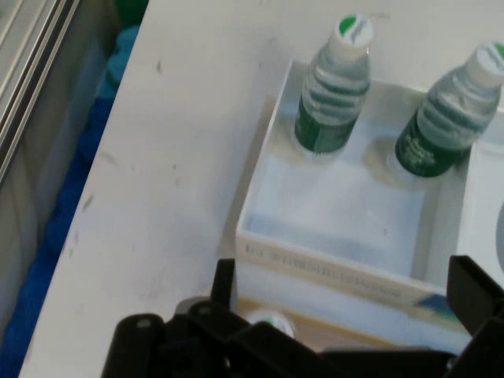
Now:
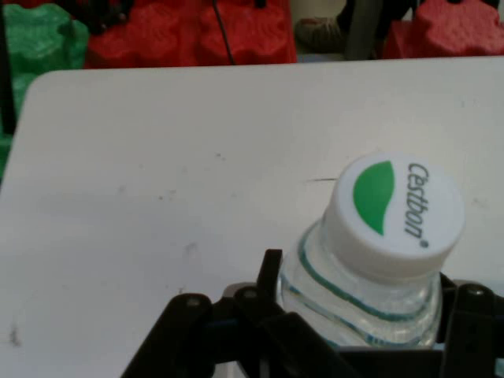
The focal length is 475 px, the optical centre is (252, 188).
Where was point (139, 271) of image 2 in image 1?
[235, 45]
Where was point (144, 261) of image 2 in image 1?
[239, 40]
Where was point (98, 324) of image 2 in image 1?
[207, 69]
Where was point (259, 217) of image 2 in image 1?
[321, 29]
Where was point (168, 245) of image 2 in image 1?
[257, 33]
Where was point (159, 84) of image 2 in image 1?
out of view
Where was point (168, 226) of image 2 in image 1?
[258, 21]
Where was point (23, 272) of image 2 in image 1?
[165, 29]
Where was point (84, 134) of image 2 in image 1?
out of view
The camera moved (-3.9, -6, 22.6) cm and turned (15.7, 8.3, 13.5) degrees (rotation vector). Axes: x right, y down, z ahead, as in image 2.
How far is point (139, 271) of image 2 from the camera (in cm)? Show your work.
In image 1: (235, 45)
Lens distortion: small
With the camera's turn undone = (235, 45) rotated by (-15.7, -8.3, -13.5) degrees = (150, 193)
Shift in y = 193 - 271 = -78 px
Pixels from centre = 193 - 188 = 5 px
Depth = (focal length · move down - pixels from centre · move ahead) / shift = (475 · (-6) - 5 · 22.6) / (-78) = (-2850 - 113) / (-78) = -2963 / (-78) = 38.0 cm
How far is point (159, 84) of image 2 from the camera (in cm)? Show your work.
In image 1: out of view, so can't triangulate
Depth ≈ 52.9 cm
